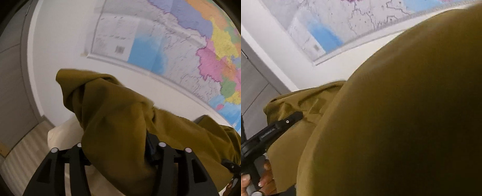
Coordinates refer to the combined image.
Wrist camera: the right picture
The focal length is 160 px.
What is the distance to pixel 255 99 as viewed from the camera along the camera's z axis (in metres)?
1.141

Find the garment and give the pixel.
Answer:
(434, 143)

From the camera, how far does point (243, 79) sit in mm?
1106

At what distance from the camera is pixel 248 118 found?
109.6 cm

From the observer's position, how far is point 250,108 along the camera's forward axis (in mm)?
1115
